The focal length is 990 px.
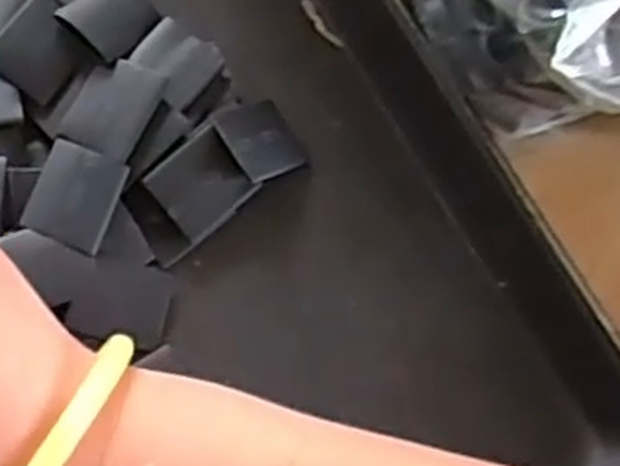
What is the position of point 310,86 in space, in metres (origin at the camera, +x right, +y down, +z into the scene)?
(-0.002, -0.050, 0.358)

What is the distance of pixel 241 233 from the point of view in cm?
33.1

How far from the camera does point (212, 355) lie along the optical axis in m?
0.314

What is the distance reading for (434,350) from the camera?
339mm

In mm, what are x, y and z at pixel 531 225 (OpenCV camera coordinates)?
(66, -1, 334)

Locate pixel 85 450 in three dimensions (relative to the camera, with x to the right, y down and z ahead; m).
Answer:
(-0.049, 0.047, 0.208)

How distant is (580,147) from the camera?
0.370 metres

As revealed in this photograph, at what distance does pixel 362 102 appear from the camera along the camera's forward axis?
35.7 cm

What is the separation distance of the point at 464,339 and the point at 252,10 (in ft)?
0.443

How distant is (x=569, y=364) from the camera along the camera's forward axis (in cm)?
33.5

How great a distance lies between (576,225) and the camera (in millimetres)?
365

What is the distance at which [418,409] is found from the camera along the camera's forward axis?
13.01 inches

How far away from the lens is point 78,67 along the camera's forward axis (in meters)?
0.324
